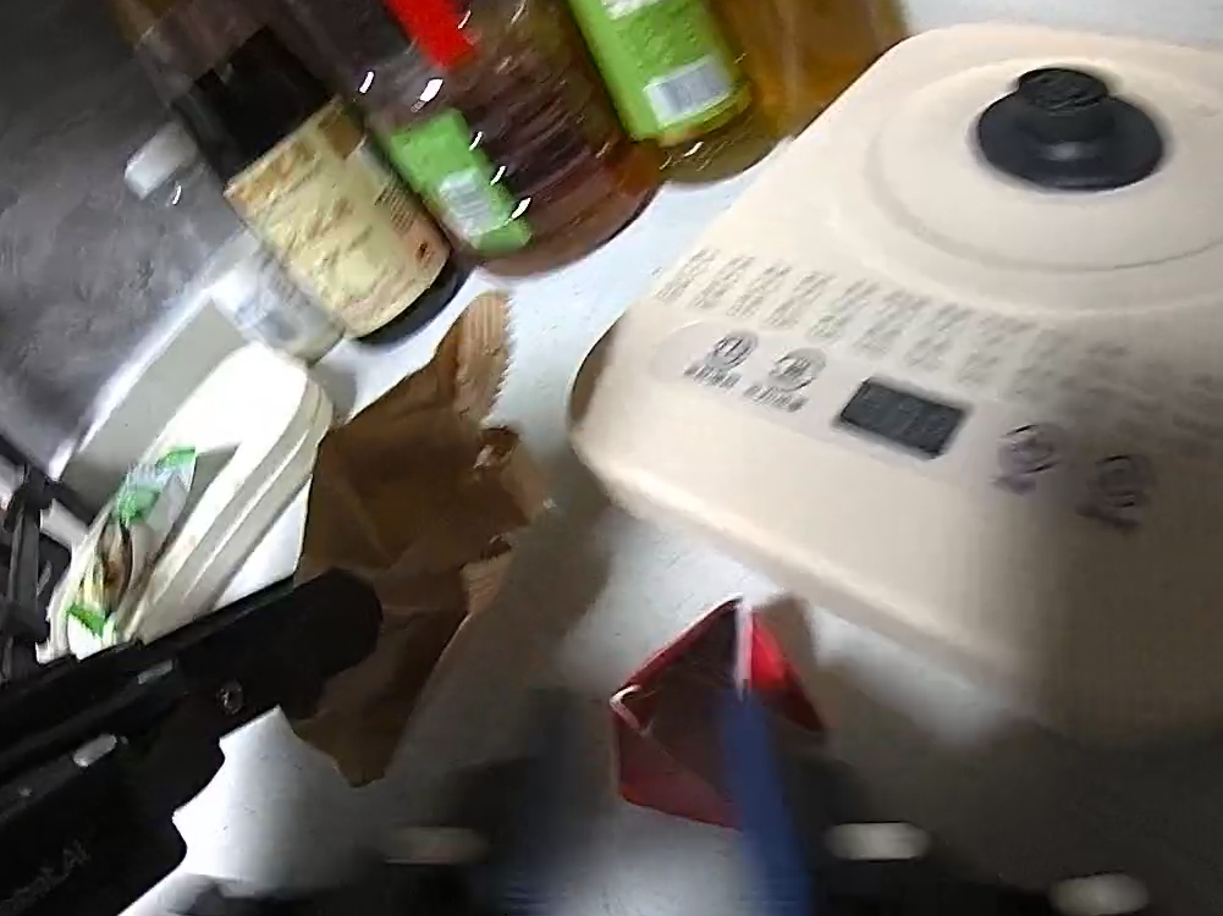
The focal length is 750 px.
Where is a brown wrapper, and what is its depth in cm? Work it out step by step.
Position in the image: (424, 496)
Opposite edges: (314, 468), (500, 584)
Span in pixels = √((500 − 314)² + (584 − 468)²) = 219 px
Real span ≈ 4.7 cm
Distance = focal length × real span ÷ span in pixels = 750 × 4.7 ÷ 219 = 16.1 cm
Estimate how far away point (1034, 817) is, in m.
0.109
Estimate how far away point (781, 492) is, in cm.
14.0
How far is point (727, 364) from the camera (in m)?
0.165
